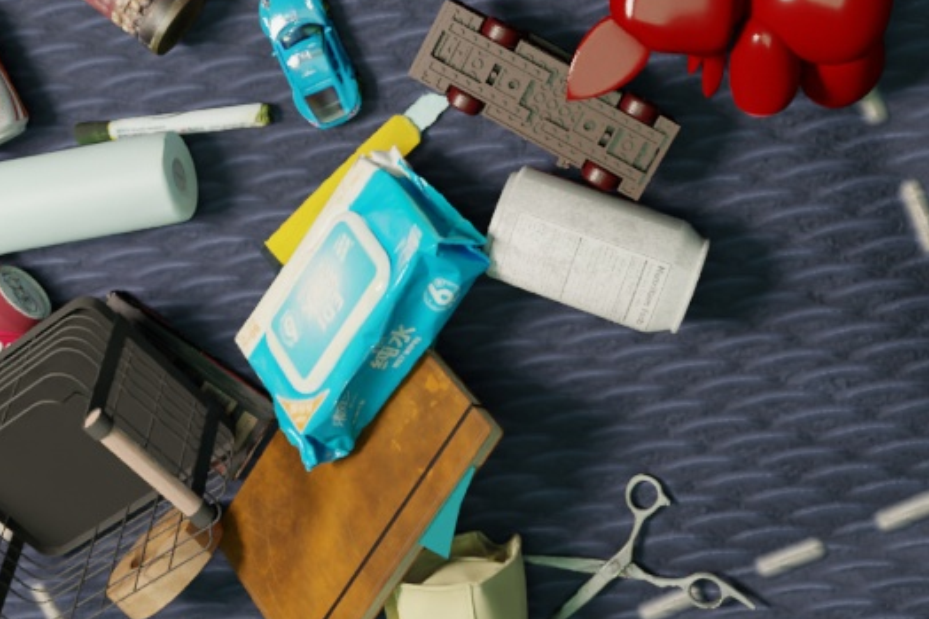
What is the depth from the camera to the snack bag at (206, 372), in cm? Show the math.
Edges: (117, 291), (241, 479)
True size across the line of sight ~ 16.6 cm
Apparent size = sqrt((241 - 117)**2 + (479 - 291)**2) = 225 px
Focal length ~ 1630 px
Depth = focal length * true size / apparent size = 1630 * 16.6 / 225 = 120.3 cm
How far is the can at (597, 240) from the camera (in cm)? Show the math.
Edges: (491, 216), (696, 287)
True size across the line of sight ~ 14.3 cm
Apparent size = sqrt((696 - 491)**2 + (287 - 216)**2) = 217 px
Depth = focal length * true size / apparent size = 1630 * 14.3 / 217 = 107.4 cm
